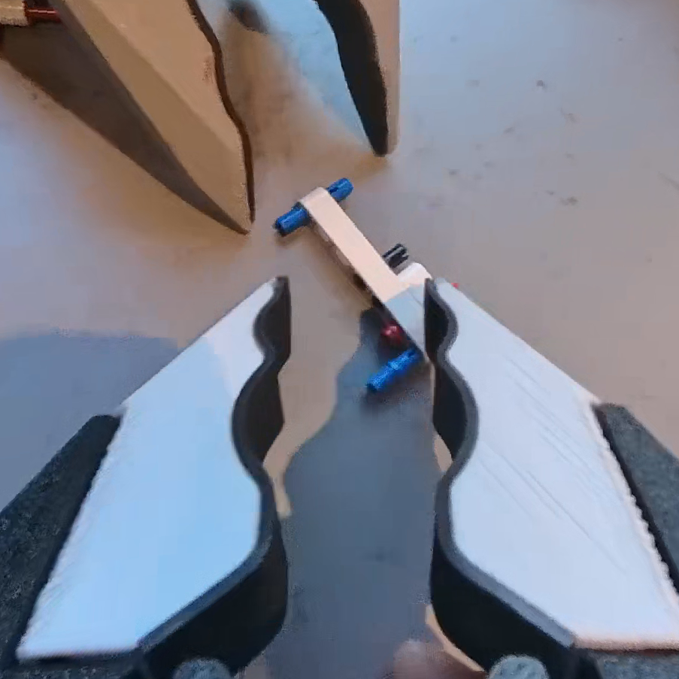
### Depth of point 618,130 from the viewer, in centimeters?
19.8 cm

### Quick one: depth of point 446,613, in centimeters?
7.6 cm

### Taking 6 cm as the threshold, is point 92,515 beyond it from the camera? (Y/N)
Y

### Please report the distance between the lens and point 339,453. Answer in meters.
0.151 m

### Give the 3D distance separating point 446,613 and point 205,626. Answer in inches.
1.2 in

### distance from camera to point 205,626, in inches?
2.6 in

